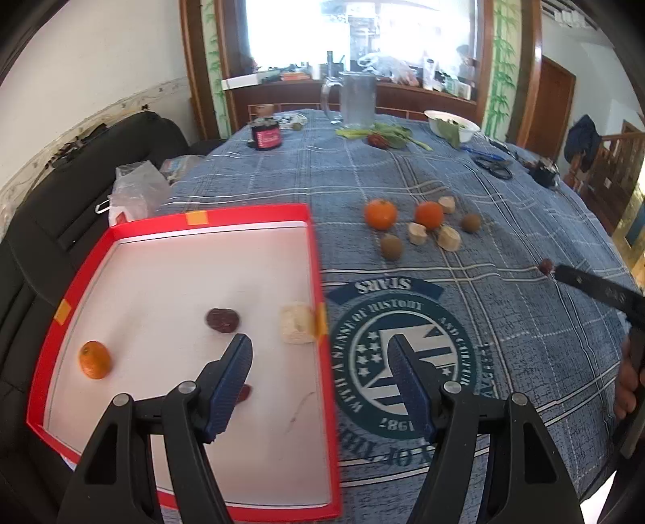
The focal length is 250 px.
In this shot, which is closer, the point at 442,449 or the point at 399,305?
the point at 442,449

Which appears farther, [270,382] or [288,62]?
[288,62]

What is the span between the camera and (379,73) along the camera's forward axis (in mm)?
833

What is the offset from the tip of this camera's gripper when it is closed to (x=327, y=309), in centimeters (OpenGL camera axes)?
(0.6, 0.6, -6.2)

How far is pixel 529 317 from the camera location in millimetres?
176

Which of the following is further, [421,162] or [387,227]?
[421,162]

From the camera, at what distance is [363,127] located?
46.7 cm

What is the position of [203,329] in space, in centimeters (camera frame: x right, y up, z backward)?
(-9.0, -4.4, -17.5)

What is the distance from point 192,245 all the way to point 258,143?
0.937 ft

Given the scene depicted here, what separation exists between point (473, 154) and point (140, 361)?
0.656m

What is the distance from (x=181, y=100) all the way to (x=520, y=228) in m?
1.781

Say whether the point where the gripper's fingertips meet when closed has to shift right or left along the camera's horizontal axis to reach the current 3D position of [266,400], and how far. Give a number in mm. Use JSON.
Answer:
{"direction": "left", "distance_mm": 34}

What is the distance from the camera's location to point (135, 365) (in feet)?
0.473

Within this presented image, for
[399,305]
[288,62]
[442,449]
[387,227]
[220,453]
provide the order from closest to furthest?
[442,449]
[220,453]
[399,305]
[387,227]
[288,62]

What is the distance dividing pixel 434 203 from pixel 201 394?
0.268 m

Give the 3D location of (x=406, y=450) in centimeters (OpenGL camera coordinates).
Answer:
(5.4, -11.1, -12.0)

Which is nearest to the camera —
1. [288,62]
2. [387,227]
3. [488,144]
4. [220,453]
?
[220,453]

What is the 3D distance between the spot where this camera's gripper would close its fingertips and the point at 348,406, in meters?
0.056

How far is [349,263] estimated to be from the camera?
0.747 feet

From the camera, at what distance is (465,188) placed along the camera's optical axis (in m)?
0.330

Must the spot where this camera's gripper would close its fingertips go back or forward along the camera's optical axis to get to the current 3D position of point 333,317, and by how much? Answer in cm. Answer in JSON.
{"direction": "forward", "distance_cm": 5.8}

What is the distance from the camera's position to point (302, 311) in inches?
6.58

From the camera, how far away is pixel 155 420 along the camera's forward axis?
57 millimetres

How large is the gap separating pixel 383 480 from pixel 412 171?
0.367m

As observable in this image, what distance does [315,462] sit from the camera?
0.116 meters

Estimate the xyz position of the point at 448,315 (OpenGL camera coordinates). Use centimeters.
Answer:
(10.8, -3.6, -18.8)

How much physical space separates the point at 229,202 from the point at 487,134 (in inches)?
49.98
